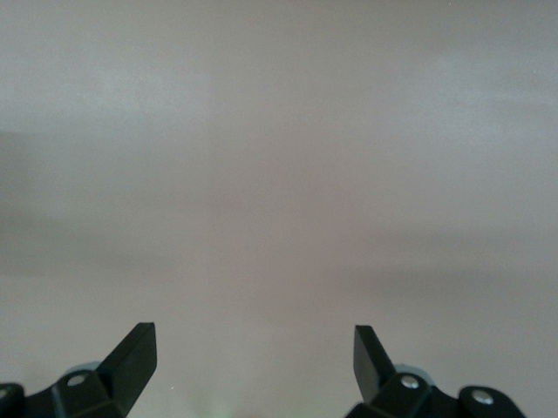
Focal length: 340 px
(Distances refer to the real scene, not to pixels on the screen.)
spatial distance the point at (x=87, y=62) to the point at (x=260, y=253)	41.8 centimeters.
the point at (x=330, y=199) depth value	56.8 centimeters.
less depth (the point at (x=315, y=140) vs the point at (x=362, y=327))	The point at (x=362, y=327).
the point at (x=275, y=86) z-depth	53.6 centimeters.
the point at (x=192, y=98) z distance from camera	54.1 centimeters.
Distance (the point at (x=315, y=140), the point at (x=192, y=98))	20.9 centimeters.
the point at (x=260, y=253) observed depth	58.7 centimeters.
